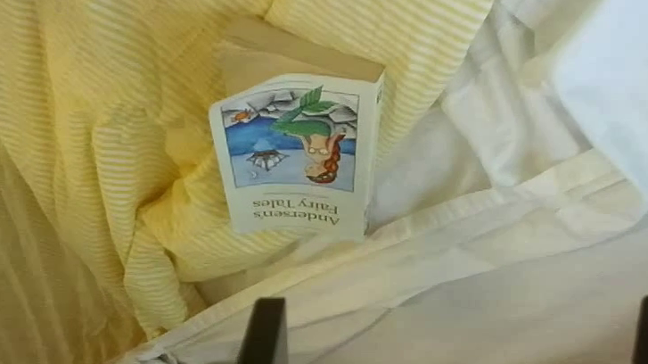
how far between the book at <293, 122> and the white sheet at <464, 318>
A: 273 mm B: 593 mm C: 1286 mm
A
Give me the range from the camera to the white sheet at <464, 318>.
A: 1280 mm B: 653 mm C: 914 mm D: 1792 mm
B
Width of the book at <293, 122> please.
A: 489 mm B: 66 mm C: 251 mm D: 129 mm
D
